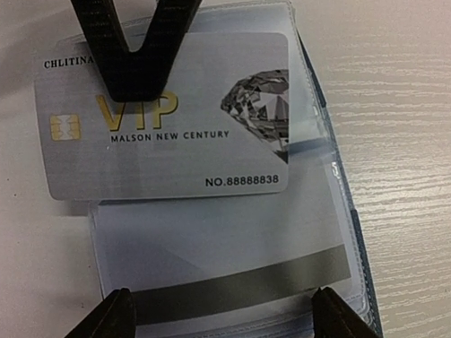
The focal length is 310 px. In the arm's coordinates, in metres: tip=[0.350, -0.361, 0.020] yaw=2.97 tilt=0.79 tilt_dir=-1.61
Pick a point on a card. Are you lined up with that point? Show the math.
Card: pixel (211, 137)
Where the gripper would land if lowered vertically: (222, 306)
Gap right in the image ≈ -0.002 m
Gap up in the image ≈ 0.057 m
Image right, in the arm's axes = (cos(yaw), sin(yaw)) = (cos(2.97), sin(2.97)) = (-0.985, 0.171)
Image up, in the arm's axes = (-sin(yaw), cos(yaw)) = (-0.171, -0.985)
Move = gap right · image right + gap up · image up = -0.002 · (-0.985, 0.171) + 0.057 · (-0.171, -0.985) = (-0.008, -0.056) m
New position = tip + move = (0.350, -0.361) + (-0.008, -0.056) = (0.342, -0.417) m
Length of the move = √((-0.008)² + (-0.056)²) = 0.057 m
Lined up (within 0.02 m)? 0.057 ≥ 0.02, so no
